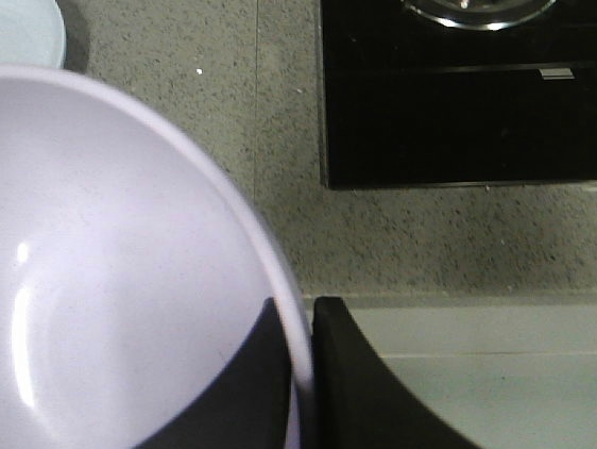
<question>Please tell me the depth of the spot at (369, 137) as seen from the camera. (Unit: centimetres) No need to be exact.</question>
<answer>40 cm.</answer>
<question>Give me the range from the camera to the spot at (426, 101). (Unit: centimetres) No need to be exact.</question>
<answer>41 cm.</answer>
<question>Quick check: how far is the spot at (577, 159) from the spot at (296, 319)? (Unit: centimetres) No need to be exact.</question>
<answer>35 cm.</answer>
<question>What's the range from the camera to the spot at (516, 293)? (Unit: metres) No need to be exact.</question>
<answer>0.35 m.</answer>
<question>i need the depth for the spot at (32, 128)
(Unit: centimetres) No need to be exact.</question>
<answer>14 cm.</answer>
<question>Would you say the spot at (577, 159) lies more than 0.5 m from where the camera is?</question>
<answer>No.</answer>
